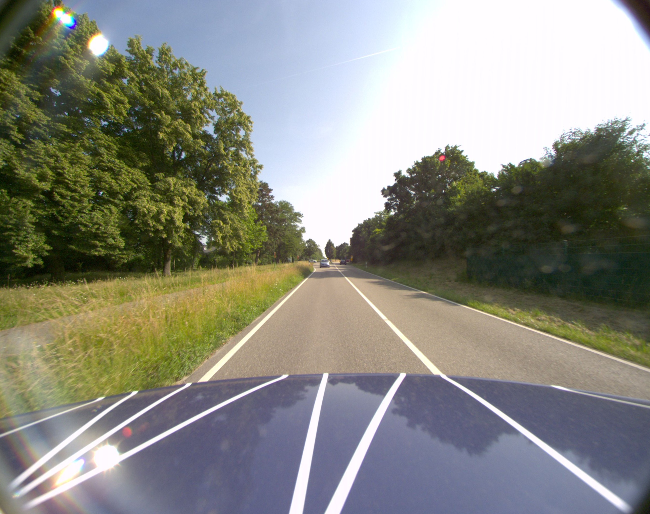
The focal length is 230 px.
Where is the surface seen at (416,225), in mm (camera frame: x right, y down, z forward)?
(9022, -3431, 22931)

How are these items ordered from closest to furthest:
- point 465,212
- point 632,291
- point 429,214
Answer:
point 632,291 < point 465,212 < point 429,214

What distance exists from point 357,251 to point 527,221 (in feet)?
195

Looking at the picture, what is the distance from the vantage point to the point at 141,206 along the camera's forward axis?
48.1 ft

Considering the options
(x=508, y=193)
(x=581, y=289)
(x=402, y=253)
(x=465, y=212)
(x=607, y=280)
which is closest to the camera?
(x=607, y=280)

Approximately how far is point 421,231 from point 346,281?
10.5 metres

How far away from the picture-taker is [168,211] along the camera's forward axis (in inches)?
603

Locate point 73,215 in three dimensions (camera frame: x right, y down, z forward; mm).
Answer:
(-13426, -2357, 12144)

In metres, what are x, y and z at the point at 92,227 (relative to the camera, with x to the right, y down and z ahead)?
(-12.93, -1.76, 12.64)

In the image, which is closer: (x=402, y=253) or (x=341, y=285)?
(x=341, y=285)

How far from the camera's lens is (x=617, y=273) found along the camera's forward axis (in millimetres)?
5935

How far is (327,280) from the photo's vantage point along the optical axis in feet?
54.5

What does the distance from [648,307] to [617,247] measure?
29.9ft

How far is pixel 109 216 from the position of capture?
13.5 metres

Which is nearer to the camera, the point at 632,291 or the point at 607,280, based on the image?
the point at 632,291

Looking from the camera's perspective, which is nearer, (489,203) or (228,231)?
(489,203)

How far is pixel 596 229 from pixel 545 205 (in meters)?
2.68

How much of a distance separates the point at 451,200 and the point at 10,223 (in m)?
25.4

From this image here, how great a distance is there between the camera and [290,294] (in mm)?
10744

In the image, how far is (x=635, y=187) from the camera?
10.8m

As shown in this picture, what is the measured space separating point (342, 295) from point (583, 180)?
1252 centimetres

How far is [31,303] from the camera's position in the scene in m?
6.97

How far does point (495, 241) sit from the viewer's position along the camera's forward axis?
14.0 metres
